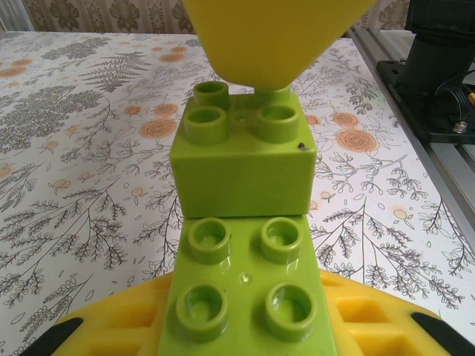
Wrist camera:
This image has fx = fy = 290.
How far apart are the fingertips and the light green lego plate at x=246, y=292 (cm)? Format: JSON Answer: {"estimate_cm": 3.9}
